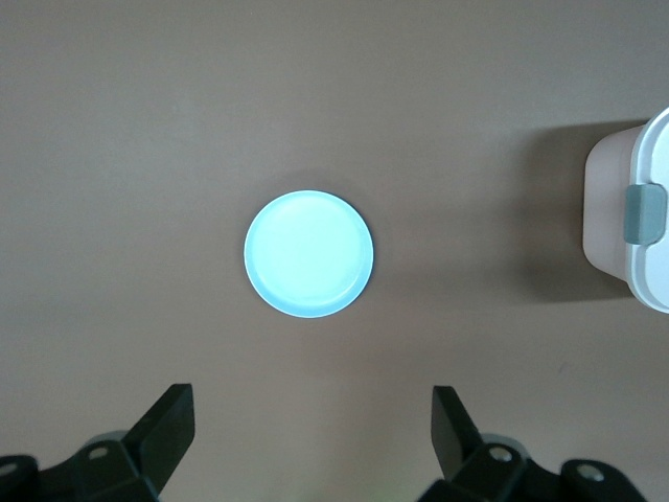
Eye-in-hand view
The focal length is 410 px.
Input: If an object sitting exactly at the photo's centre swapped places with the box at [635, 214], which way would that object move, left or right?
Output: Right
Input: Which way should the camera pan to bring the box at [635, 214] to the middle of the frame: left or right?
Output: Right
